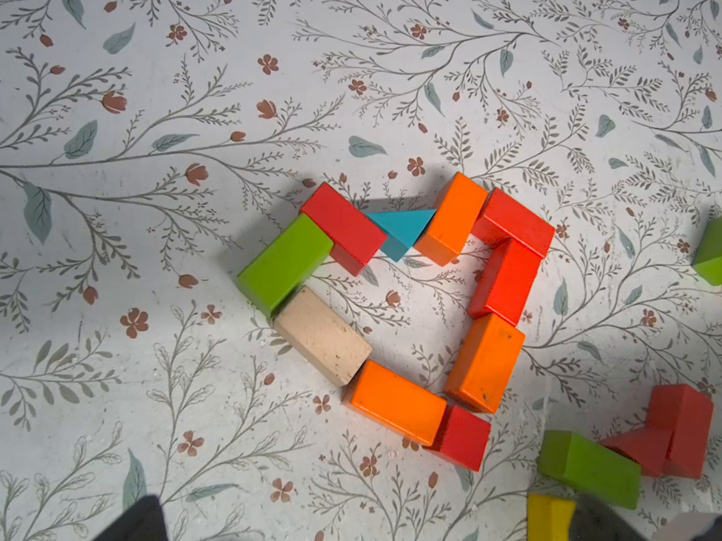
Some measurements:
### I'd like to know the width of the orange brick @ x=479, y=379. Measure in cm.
3.7 cm

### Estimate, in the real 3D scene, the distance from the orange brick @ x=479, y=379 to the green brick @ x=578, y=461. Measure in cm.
8.7 cm

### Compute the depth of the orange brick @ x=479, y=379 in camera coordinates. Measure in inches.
11.1 in

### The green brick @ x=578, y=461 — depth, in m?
0.284 m

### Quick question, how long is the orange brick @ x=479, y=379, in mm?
62 mm

